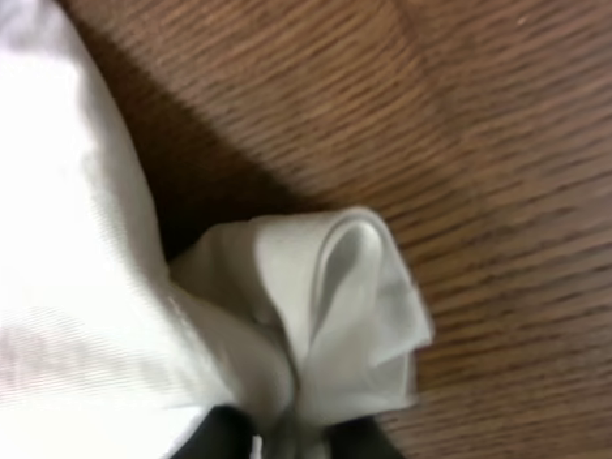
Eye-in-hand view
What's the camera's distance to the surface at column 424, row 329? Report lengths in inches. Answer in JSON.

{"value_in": 3.5}

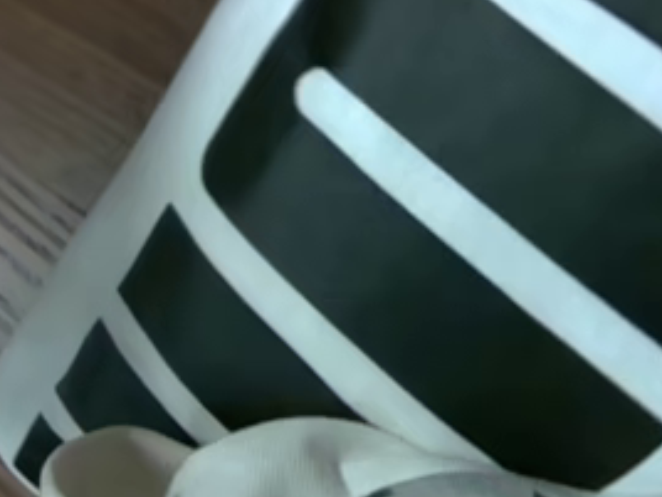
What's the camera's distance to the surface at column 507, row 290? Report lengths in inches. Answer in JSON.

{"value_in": 6.1}

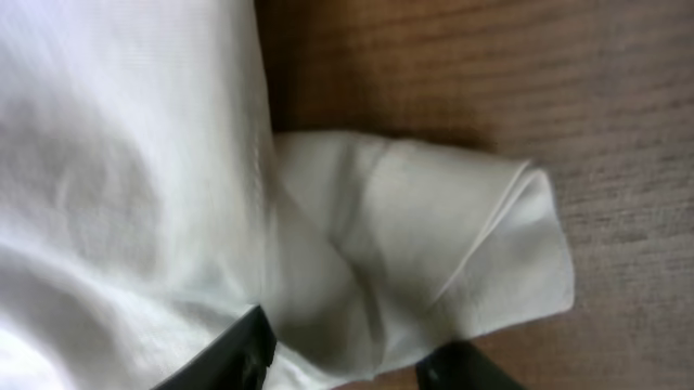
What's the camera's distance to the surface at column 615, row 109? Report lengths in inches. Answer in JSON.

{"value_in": 2.8}

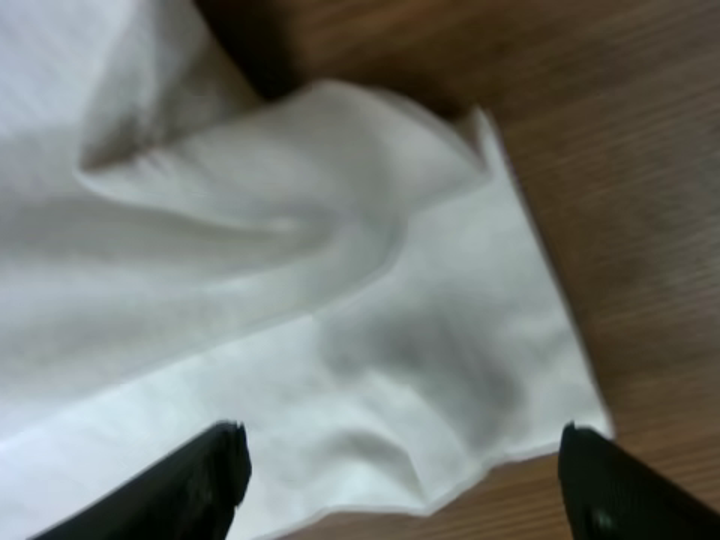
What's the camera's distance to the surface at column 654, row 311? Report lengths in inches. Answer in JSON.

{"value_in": 4.3}

